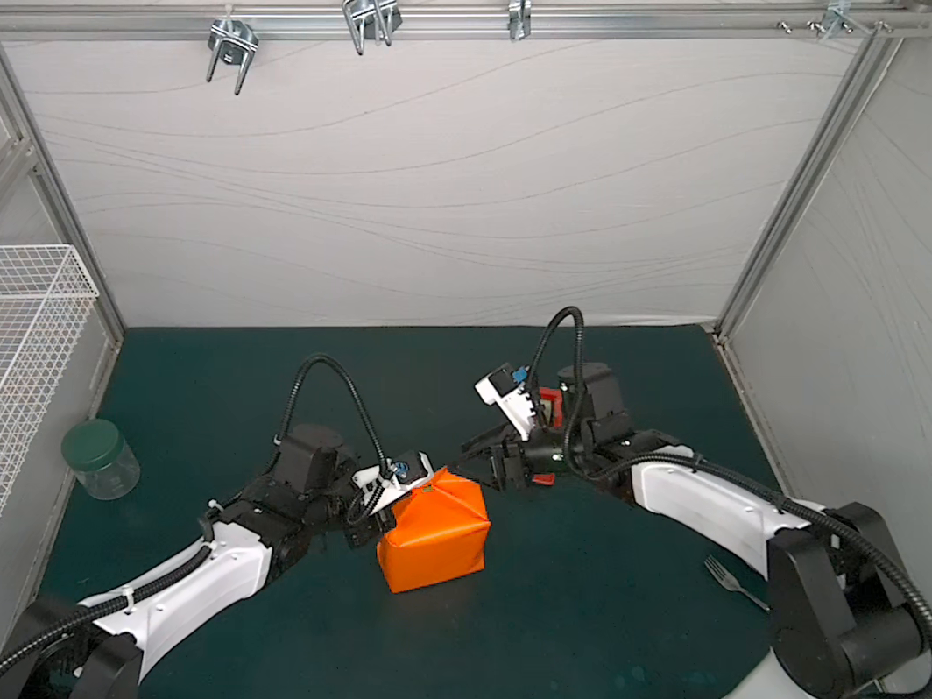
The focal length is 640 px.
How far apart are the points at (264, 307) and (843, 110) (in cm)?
98.1
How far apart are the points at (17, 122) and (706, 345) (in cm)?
122.9
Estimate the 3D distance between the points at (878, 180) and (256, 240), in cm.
94.9
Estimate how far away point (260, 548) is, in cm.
59.7
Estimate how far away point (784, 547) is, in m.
0.481
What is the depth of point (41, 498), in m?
1.046
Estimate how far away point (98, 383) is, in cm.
120.9
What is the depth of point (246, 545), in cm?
59.6
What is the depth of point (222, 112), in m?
0.941
